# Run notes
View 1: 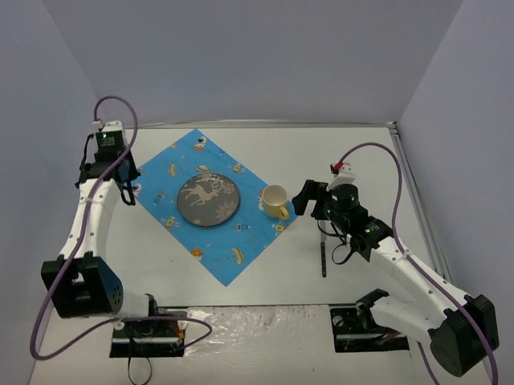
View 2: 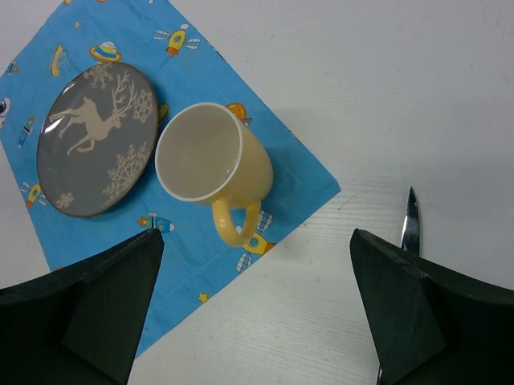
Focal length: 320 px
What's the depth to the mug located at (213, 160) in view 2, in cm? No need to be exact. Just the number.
30
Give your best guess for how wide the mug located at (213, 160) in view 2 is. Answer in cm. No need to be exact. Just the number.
7
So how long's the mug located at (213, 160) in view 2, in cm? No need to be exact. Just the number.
11
